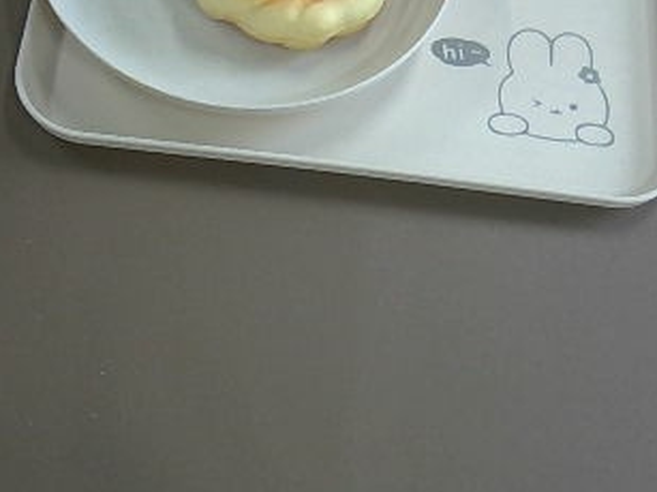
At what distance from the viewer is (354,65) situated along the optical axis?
1.548ft

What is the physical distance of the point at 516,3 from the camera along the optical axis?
0.506 meters

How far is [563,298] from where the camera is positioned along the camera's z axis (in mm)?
441

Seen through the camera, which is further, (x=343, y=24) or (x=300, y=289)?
(x=343, y=24)

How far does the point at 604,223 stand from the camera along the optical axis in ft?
1.507

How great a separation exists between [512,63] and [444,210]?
0.292 ft

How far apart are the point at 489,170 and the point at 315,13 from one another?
0.347 feet

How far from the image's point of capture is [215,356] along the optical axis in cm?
41.1

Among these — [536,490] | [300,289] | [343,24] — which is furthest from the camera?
[343,24]

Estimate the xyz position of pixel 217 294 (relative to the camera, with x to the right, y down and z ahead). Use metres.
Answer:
(-0.048, 0.021, 0.423)

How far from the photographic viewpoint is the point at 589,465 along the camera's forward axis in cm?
40.9

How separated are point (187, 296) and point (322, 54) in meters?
0.134

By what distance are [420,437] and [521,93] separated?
178 millimetres

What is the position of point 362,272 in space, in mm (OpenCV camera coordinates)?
(15, 12, 435)

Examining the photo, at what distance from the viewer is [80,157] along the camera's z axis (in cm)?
44.4

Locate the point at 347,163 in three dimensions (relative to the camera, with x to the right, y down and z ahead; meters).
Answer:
(0.008, -0.036, 0.445)

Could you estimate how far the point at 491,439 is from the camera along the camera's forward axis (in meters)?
0.409

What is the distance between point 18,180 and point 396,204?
0.552ft

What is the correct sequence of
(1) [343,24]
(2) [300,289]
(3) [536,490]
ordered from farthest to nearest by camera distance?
1. (1) [343,24]
2. (2) [300,289]
3. (3) [536,490]

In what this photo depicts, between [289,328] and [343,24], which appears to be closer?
[289,328]

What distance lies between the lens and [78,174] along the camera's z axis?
1.445 ft

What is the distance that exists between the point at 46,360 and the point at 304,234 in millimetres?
123

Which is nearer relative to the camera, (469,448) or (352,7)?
(469,448)
